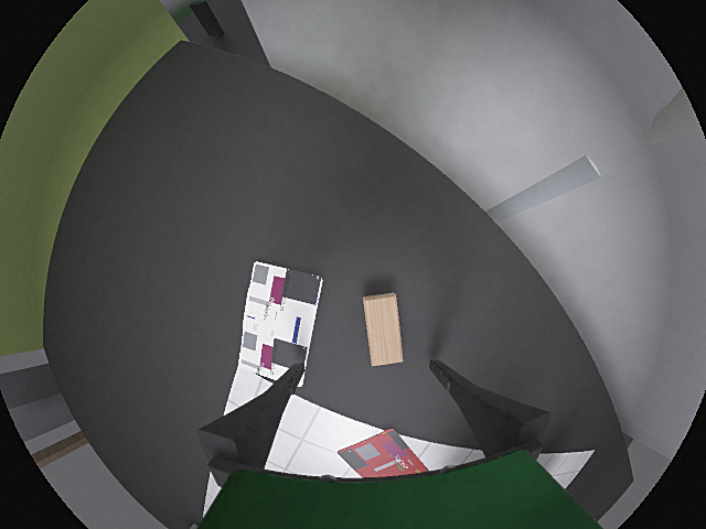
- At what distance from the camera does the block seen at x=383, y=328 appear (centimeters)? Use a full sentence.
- The photo places the block seen at x=383, y=328 at a depth of 14.3 centimetres.
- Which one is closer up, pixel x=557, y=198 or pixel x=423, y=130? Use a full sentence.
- Of pixel x=423, y=130 and pixel x=557, y=198, the one nearer the lens is pixel x=557, y=198.
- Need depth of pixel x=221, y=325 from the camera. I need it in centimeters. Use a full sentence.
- The photo places pixel x=221, y=325 at a depth of 16.2 centimetres.
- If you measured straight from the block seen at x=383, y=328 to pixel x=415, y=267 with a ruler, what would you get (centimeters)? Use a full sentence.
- In the real scene, the block seen at x=383, y=328 and pixel x=415, y=267 are separated by 4.8 centimetres, point to point.
